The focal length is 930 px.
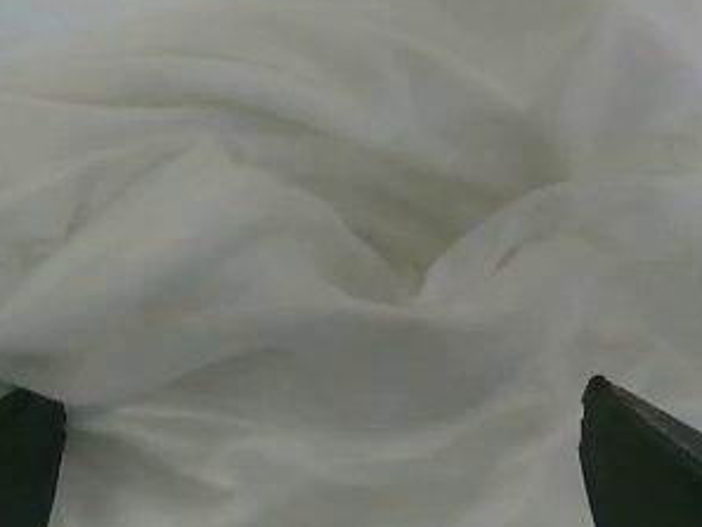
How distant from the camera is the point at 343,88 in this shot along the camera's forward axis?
14.8 cm

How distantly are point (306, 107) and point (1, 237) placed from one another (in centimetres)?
5.0

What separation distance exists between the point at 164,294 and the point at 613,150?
0.08 metres

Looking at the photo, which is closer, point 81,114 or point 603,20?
point 81,114

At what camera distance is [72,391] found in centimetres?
14.2

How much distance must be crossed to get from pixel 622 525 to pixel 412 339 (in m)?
0.04

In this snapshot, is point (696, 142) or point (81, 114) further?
point (696, 142)

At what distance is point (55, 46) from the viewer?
138mm

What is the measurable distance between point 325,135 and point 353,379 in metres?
0.04

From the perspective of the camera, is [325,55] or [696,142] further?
[696,142]

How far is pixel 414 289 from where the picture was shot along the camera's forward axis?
0.16 m

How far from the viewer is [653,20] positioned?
0.16m

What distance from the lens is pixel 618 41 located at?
159 mm

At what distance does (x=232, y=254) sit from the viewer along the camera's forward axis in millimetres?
141

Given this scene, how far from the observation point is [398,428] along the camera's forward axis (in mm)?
161

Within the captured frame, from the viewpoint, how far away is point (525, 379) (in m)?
0.16

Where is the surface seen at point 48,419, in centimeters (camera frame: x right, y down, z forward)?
(-4.7, 2.4, 14.1)

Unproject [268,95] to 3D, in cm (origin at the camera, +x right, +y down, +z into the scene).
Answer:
(-1.3, -2.6, 14.4)

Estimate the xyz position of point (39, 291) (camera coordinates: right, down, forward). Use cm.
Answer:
(-4.6, 0.4, 13.4)

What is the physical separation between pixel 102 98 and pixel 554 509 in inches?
4.28

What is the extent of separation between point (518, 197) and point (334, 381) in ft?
0.15
